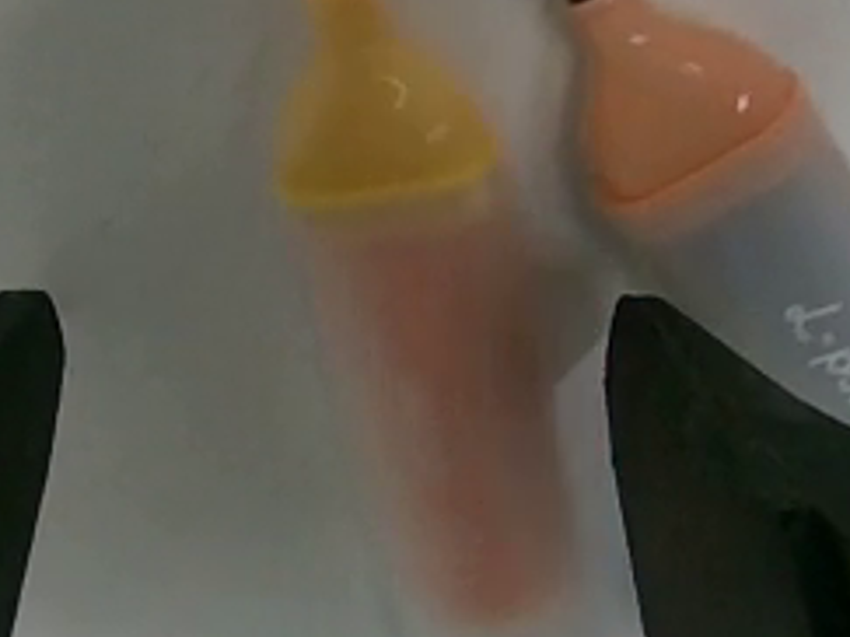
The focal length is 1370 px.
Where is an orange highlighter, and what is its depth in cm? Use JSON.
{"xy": [390, 159], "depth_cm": 13.6}
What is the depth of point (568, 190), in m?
0.147
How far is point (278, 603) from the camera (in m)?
0.174
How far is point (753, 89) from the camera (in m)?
0.131
